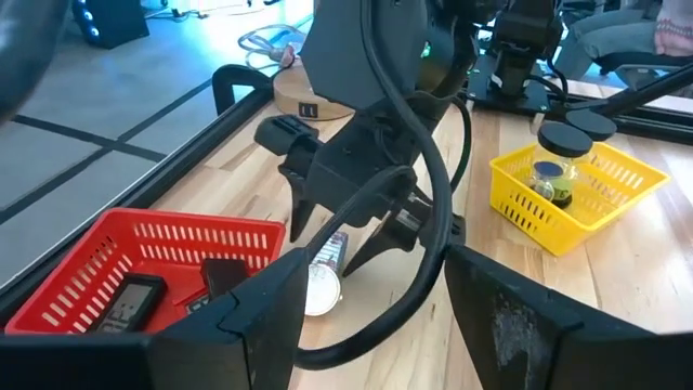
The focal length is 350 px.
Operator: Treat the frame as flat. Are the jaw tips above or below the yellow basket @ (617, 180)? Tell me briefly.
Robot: In the frame, the jaw tips are below the yellow basket @ (617, 180).
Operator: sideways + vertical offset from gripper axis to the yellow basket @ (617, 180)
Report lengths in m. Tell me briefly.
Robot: Move 0.289 metres to the right and 0.058 metres down.
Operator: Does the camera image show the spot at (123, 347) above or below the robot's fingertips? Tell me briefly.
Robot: In the camera image, the spot at (123, 347) is below the robot's fingertips.
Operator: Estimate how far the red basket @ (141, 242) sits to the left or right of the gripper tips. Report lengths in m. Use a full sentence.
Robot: Measured sideways from the fingers, the position of the red basket @ (141, 242) is 0.189 metres to the left.
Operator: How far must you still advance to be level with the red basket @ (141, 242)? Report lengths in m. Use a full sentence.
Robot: Projected onto the approach axis, the distance from the fingertips to the red basket @ (141, 242) comes to 0.171 metres.
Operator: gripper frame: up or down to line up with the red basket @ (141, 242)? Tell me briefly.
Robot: Move the gripper down.
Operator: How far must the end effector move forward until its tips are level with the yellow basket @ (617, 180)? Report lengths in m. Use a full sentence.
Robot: Along the tool axis, the yellow basket @ (617, 180) sits beyond the tool tip by 0.275 metres.
